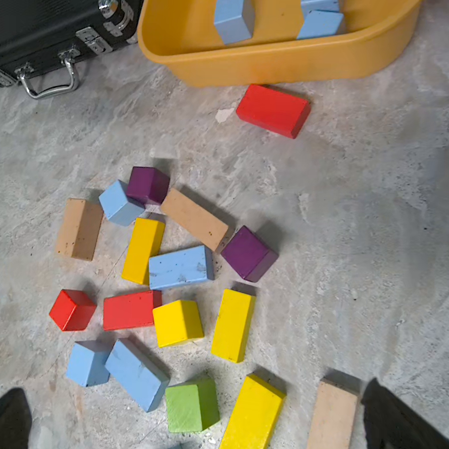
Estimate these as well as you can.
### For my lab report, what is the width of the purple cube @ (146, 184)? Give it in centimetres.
3.9 centimetres

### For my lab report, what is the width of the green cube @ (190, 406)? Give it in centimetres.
4.0 centimetres

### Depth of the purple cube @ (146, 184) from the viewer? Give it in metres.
0.329 metres

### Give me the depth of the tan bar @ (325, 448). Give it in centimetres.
22.0 centimetres

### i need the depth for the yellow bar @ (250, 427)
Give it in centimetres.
24.3 centimetres

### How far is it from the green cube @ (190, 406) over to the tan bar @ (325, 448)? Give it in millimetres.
94 millimetres

